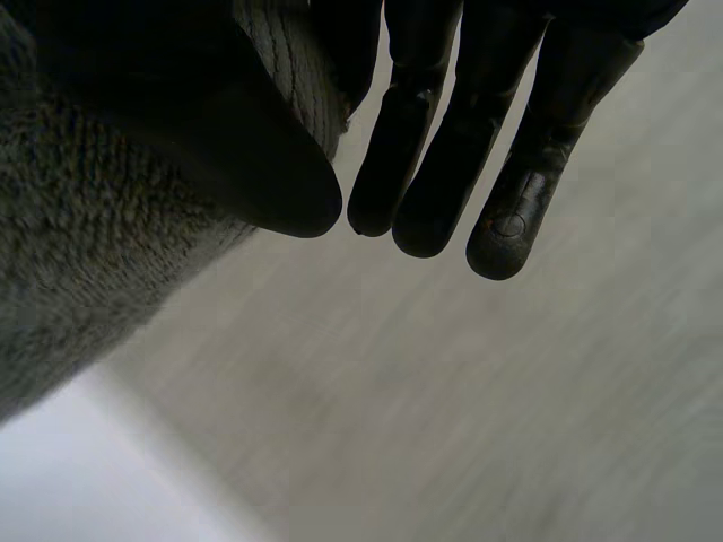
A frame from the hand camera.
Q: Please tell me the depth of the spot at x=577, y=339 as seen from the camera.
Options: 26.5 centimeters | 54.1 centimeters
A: 54.1 centimeters
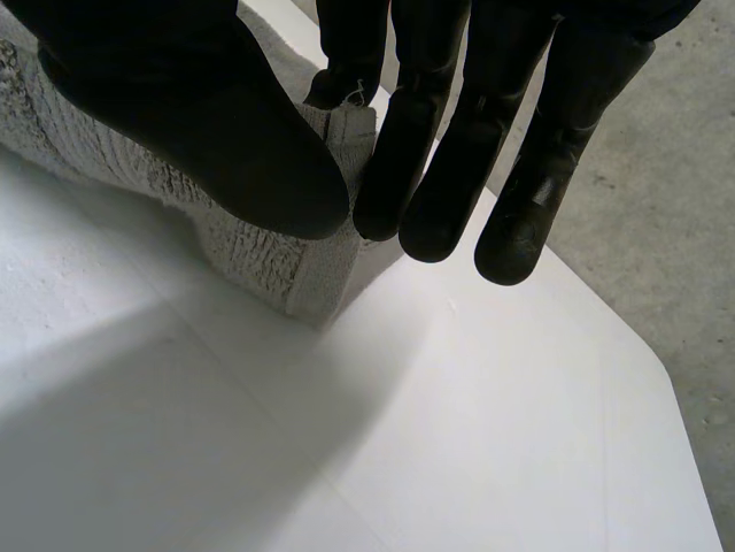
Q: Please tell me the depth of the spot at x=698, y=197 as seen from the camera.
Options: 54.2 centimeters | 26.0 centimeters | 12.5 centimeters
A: 54.2 centimeters
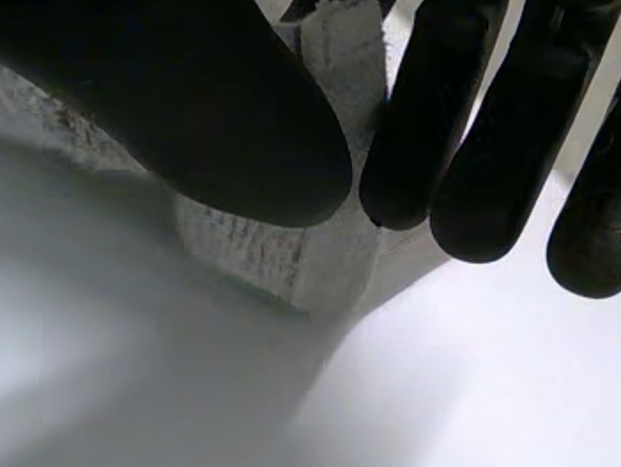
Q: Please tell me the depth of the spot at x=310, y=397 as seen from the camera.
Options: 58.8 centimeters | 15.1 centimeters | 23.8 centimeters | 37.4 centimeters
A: 23.8 centimeters
